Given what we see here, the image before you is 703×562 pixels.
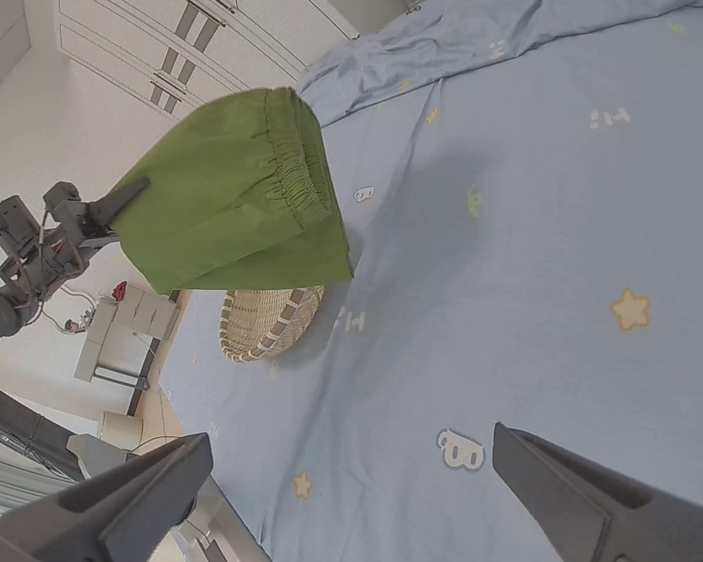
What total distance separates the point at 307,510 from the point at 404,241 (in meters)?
0.390

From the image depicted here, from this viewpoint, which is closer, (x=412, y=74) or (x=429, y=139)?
(x=429, y=139)

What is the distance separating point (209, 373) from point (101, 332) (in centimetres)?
264.5

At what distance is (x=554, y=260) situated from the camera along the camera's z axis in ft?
0.906

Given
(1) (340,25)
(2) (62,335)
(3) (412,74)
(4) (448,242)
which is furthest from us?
(2) (62,335)

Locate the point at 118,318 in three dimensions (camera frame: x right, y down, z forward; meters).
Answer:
(-2.309, 0.360, 2.577)

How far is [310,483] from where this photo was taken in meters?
0.359

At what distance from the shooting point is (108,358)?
100.68 inches

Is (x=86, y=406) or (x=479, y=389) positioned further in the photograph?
(x=86, y=406)

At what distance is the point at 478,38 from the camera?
46.3cm

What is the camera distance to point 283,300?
1.921ft

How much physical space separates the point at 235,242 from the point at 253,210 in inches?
1.49

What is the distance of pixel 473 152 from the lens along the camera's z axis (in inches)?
16.20

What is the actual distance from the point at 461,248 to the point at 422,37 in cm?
52.0

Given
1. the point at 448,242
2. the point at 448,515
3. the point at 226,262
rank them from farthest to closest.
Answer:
1. the point at 448,242
2. the point at 226,262
3. the point at 448,515

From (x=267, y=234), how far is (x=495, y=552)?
363 millimetres

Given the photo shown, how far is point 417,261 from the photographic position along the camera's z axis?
0.402m

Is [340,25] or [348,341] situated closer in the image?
[348,341]

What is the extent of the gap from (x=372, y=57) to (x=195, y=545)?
1124 mm

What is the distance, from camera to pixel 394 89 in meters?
0.645

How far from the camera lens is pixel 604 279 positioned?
235mm

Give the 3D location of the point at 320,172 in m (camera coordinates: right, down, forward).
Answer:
(-0.033, -0.117, 0.319)

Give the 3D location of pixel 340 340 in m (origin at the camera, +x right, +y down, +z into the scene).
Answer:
(-0.015, 0.085, 0.435)
